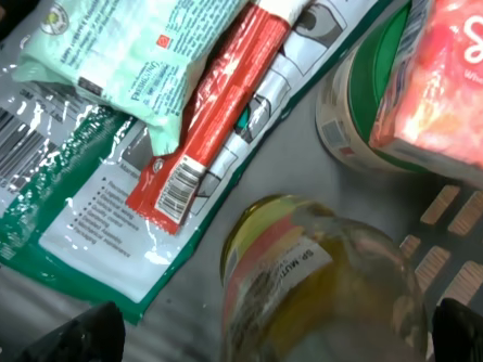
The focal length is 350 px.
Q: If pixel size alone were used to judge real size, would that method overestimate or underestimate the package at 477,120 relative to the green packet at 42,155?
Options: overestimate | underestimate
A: overestimate
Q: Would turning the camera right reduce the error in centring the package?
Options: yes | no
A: yes
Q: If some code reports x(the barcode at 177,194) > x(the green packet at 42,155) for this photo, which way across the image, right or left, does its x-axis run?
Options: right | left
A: right
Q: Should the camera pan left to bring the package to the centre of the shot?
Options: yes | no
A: no
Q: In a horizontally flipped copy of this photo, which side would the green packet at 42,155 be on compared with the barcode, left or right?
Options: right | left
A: right
